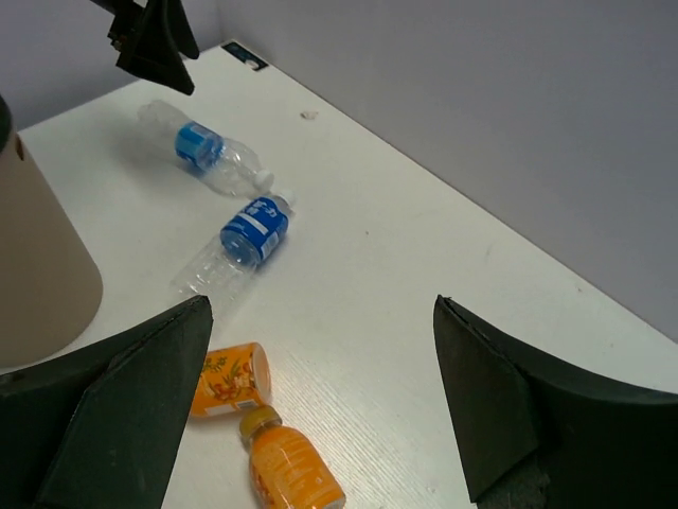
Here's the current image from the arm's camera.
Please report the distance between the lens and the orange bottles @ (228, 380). 39.5 centimetres
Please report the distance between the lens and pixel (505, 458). 8.7 centimetres
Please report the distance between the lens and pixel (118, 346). 9.4 centimetres
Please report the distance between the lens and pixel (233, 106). 71.8 centimetres
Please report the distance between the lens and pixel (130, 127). 66.8 centimetres
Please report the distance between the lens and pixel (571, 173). 50.8 centimetres
